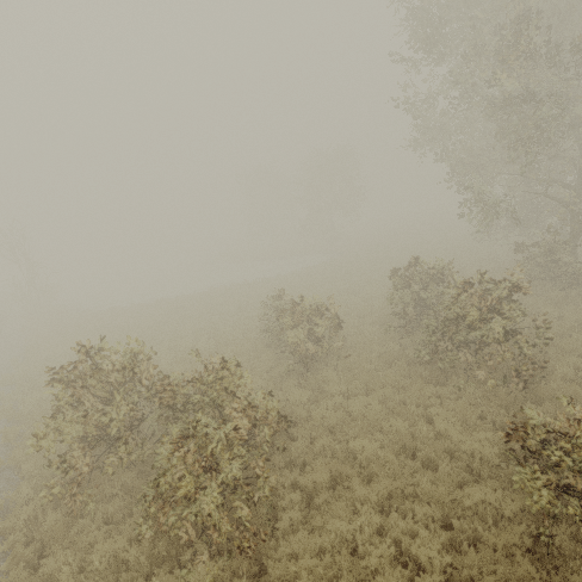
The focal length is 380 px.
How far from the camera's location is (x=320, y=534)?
269 inches

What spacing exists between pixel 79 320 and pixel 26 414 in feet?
52.5

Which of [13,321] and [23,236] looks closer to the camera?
[13,321]

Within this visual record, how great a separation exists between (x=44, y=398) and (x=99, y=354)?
7.84 metres

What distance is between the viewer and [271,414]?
347 inches

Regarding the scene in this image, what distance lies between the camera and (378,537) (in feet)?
21.4

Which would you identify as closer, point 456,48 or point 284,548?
point 284,548

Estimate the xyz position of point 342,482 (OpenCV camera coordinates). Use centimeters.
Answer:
(101, 390, 794)

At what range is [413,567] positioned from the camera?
6.17 metres

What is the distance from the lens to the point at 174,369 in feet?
48.1

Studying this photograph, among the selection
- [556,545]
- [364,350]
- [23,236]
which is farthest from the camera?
[23,236]

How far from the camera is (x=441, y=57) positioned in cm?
1602

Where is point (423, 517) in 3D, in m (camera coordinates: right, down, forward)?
(2.23, 3.86, 6.79)

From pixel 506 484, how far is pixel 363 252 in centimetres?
3001

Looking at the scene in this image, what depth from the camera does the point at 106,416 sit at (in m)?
8.11

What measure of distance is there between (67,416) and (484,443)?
8.32m

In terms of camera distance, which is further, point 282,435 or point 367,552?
point 282,435

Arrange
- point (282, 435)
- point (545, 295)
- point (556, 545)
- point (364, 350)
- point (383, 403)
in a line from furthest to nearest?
point (545, 295)
point (364, 350)
point (383, 403)
point (282, 435)
point (556, 545)

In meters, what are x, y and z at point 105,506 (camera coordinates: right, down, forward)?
(-4.02, 4.64, 7.99)

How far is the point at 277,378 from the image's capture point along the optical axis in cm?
1230

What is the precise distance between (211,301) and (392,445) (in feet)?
63.5
